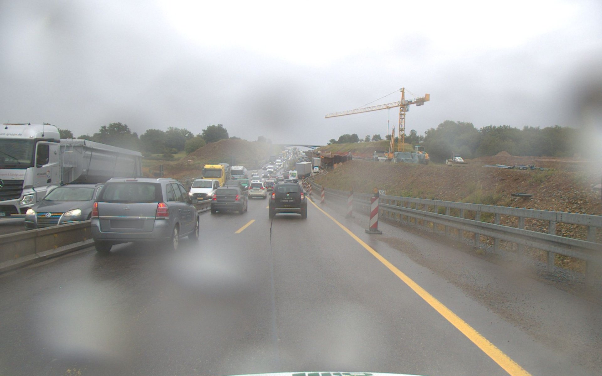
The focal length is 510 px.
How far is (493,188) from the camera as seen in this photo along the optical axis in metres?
31.3

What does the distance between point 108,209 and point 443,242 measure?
31.0 feet

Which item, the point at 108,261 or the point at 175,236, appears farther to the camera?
the point at 175,236

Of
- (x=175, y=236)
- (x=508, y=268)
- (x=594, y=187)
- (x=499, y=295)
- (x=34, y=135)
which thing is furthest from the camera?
(x=594, y=187)

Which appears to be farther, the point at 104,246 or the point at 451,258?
the point at 451,258

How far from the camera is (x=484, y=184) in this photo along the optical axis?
3341cm

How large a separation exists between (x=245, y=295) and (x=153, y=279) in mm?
3797

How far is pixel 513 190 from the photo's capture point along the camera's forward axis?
2829cm

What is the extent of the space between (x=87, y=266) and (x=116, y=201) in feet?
4.30

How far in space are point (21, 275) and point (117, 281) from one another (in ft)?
5.97

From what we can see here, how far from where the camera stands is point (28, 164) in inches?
718

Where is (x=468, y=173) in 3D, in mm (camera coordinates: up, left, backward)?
(866, -12592, -39184)

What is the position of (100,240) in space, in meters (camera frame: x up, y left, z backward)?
(-1.04, 4.07, -10.01)

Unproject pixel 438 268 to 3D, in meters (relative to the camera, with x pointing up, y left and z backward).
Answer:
(-1.55, -2.57, -9.84)

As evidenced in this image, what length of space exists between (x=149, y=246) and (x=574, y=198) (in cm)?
1843

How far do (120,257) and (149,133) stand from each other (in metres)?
2.47

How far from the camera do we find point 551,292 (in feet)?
25.6

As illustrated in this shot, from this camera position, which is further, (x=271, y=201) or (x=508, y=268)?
(x=271, y=201)

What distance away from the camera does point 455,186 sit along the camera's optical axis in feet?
124

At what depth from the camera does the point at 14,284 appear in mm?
8298

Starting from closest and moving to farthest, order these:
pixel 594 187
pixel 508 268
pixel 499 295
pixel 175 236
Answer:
pixel 499 295, pixel 508 268, pixel 175 236, pixel 594 187

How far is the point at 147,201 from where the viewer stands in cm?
1014

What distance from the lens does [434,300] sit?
22.8 feet
